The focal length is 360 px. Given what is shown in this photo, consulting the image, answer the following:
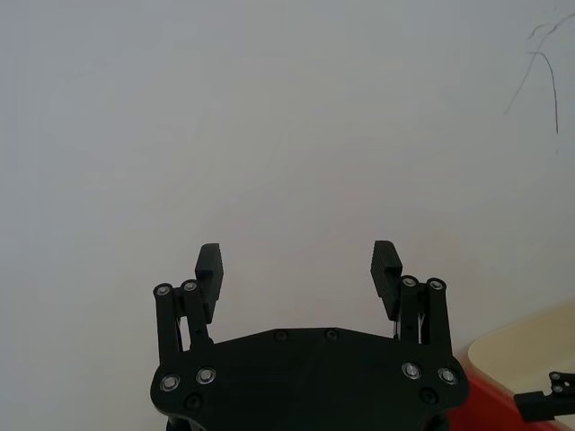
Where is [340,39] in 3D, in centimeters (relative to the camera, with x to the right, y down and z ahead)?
(5.8, -19.1, 37.9)

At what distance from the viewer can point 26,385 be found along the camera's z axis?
32.3 cm

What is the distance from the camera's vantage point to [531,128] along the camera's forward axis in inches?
17.81

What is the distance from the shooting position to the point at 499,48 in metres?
0.43

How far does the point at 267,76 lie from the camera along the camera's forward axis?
363 mm

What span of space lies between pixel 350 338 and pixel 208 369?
47 mm

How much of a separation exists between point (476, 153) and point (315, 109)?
0.704 ft

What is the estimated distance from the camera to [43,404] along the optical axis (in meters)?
0.33

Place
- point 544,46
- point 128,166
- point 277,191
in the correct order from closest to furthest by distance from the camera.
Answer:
1. point 128,166
2. point 277,191
3. point 544,46

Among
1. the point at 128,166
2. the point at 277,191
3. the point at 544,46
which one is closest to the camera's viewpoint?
the point at 128,166

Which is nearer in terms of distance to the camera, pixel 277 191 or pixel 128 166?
pixel 128 166

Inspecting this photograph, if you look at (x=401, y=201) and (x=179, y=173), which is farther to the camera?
(x=401, y=201)

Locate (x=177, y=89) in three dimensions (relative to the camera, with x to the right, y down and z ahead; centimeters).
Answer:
(-10.6, -12.4, 34.2)

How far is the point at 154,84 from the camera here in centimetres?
33.6

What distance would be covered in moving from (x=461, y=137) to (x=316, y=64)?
0.657 ft

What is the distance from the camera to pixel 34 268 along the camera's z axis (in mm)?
329

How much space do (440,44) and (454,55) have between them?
0.02 m

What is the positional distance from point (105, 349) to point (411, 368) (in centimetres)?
32.8

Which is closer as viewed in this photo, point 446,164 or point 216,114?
point 216,114

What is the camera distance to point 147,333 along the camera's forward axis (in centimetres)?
35.3

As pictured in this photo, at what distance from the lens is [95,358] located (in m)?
0.34

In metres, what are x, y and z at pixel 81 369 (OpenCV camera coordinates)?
(-0.197, 0.146, 0.335)

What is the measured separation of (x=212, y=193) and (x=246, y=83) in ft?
0.38
